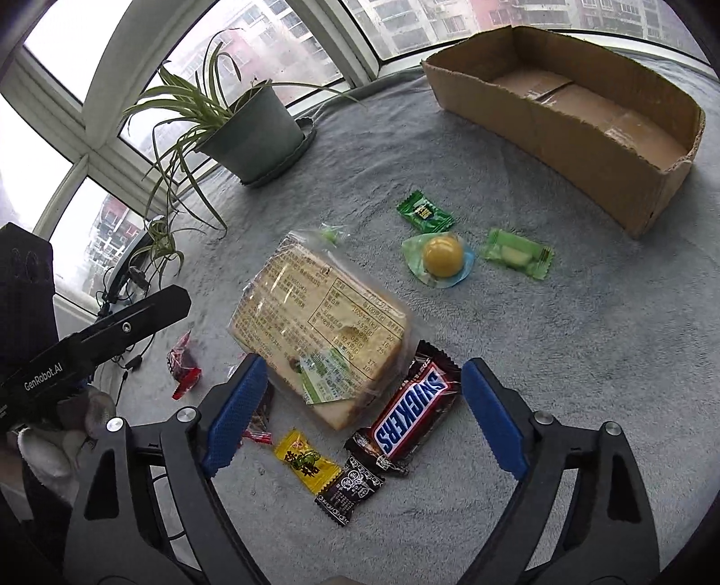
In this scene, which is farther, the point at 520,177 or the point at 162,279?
the point at 162,279

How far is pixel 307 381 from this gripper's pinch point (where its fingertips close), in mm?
42

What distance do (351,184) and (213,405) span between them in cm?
24.7

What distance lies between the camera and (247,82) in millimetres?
404

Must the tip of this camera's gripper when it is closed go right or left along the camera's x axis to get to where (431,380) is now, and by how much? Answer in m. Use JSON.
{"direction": "right", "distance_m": 0.036}

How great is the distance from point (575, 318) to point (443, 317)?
3.28 inches

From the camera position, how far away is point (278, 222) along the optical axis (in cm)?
30.7

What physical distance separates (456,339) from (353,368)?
0.064 meters

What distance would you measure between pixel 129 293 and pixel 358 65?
0.743m

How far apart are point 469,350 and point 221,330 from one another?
25.1 cm

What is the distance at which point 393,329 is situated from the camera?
5.64 inches

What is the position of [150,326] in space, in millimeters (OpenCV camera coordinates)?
(-107, 21, 110)

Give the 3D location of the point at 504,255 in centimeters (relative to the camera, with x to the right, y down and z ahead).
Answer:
(9.1, -1.8, 16.0)

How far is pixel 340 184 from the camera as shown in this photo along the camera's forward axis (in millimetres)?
280

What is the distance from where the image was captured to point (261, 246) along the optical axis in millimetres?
302

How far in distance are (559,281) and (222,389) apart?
17.8 cm

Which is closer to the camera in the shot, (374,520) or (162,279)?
(374,520)

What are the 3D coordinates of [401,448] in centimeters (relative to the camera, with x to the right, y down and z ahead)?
(2.1, 8.8, 12.9)

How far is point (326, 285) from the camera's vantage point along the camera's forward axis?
0.155m

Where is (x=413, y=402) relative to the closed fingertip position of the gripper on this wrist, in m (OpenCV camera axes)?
(0.027, 0.026, 0.007)

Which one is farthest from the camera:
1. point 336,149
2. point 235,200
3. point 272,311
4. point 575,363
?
point 235,200

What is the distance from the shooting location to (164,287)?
431 millimetres

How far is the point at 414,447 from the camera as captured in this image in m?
0.130

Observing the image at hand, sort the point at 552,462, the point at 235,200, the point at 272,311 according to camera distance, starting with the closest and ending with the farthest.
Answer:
the point at 552,462 < the point at 272,311 < the point at 235,200

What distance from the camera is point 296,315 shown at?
0.158m

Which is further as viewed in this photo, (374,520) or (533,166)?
(533,166)

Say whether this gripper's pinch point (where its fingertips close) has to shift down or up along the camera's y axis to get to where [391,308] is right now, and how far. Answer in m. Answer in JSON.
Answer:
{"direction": "up", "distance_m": 0.024}
